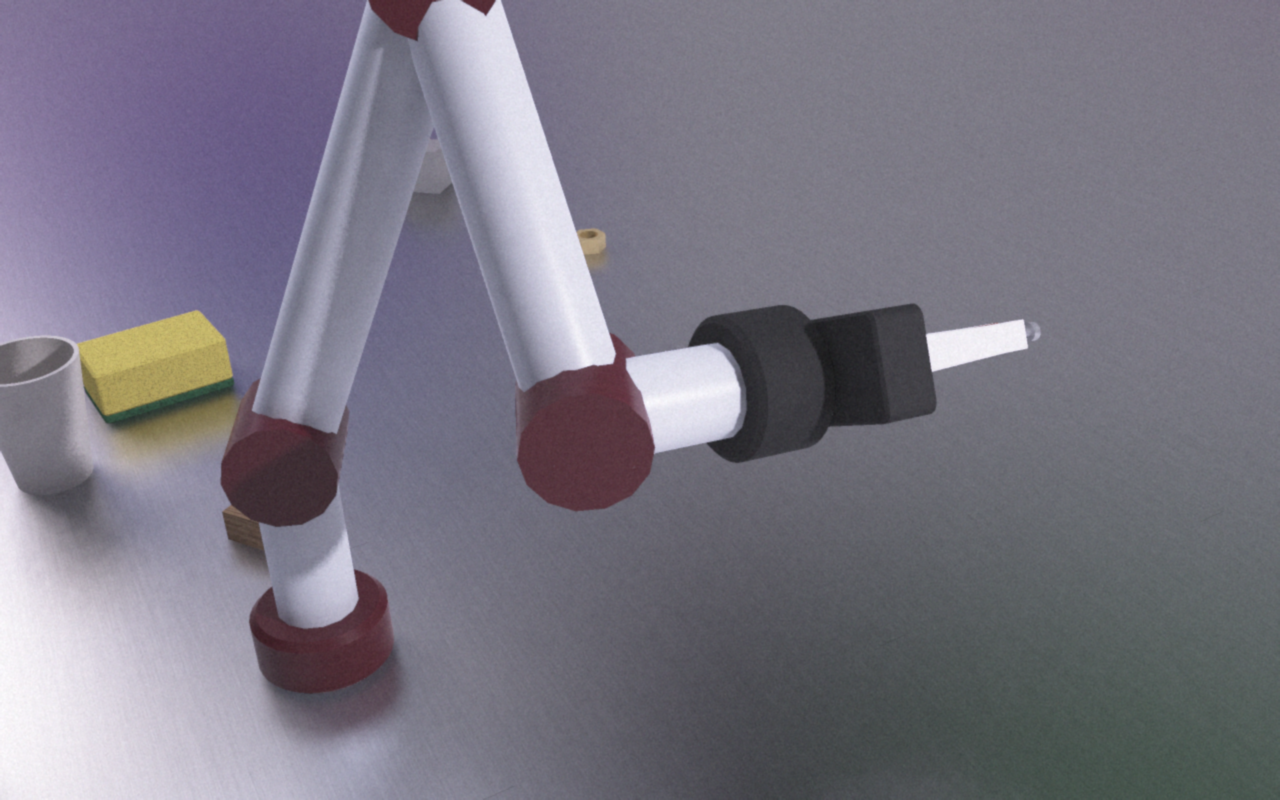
- i need the depth for the cup at (43,414)
Use mm. Roughly is fine. Spell it out.
- eight hundred ninety-two millimetres
- Please tell me the depth of point (2,371) as seen from the camera. Use mm. Roughly is fine. Spell it out.
- nine hundred twenty-seven millimetres
- What's the depth to the sponge at (154,366), in mm? Roughly is fine. Spell it out.
- one thousand five millimetres
- What's the camera's distance to the nut at (591,241), in mm? Roughly is fine. Spell it out.
- one thousand two hundred twenty-six millimetres
- Out of point (797,319) and point (432,191), which is closer in?
- point (797,319)
- If I'm looking through this camera, how far away is point (474,111), in mm? Roughly is fine. Spell it out.
- five hundred seventy-five millimetres
